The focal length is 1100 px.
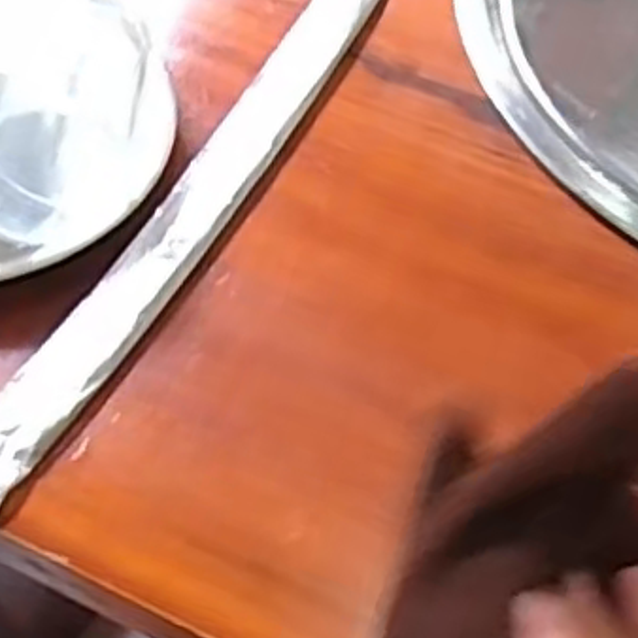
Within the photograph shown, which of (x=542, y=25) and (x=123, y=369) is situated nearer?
(x=123, y=369)

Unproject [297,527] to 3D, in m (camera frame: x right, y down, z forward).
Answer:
(-0.007, 0.070, 0.368)

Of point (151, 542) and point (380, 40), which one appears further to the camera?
point (380, 40)

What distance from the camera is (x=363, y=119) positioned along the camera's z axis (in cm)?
46.1

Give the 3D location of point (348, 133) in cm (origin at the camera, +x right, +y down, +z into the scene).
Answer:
(1.2, -7.6, 45.7)

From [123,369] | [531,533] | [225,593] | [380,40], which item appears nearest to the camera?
[531,533]

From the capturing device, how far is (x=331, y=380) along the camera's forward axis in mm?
397

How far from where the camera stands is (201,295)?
1.356 feet

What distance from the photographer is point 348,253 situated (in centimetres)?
42.5

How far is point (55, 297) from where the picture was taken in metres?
0.408

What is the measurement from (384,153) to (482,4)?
0.327 ft

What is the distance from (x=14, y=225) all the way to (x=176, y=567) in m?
0.138

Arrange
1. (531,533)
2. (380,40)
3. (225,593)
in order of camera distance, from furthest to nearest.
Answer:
1. (380,40)
2. (225,593)
3. (531,533)

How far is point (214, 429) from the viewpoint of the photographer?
38.4 cm

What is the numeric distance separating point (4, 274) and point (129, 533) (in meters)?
0.105

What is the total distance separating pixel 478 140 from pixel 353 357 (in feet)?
0.377

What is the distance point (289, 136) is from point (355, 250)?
61 millimetres

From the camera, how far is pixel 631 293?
1.345 ft

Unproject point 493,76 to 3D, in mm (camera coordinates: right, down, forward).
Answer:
(75, -103, 472)

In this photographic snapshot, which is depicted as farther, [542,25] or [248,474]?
[542,25]

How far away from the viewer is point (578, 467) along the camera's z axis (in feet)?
0.873

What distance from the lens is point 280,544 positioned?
365mm

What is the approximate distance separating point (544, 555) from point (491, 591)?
1.9 centimetres
